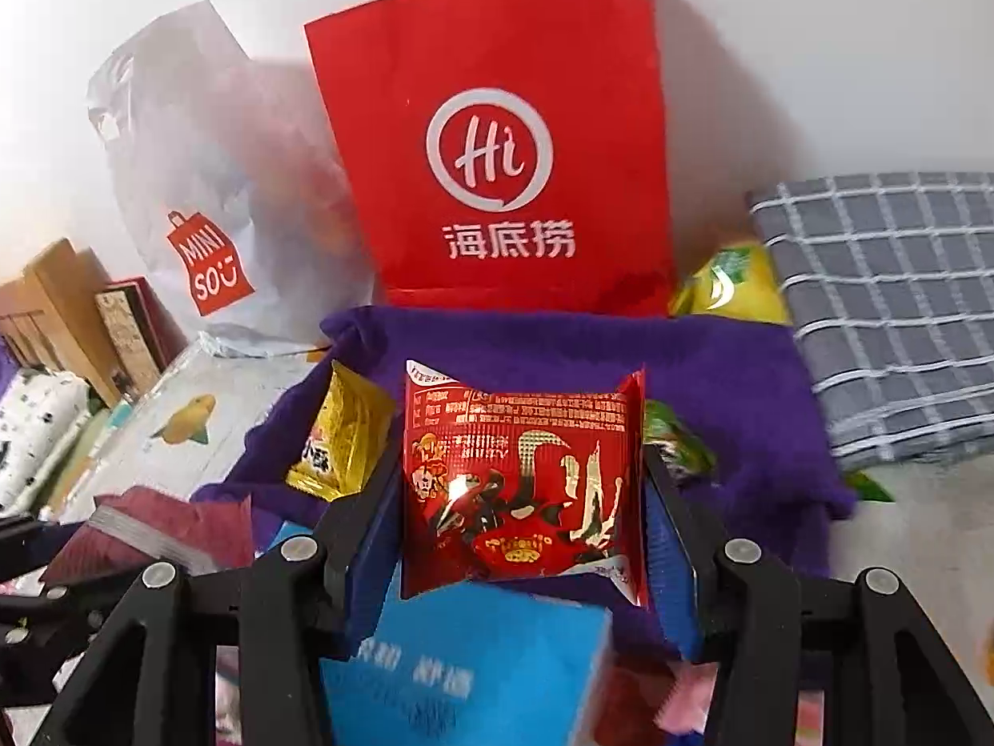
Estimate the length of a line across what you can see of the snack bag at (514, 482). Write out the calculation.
True size ≈ 5.1 cm
Endpoints: (405, 479), (639, 487)
Apparent size = √((639 - 405)² + (487 - 479)²) = 234 px
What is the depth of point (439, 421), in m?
0.103
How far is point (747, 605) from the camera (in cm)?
6.3
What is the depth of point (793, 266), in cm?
30.1
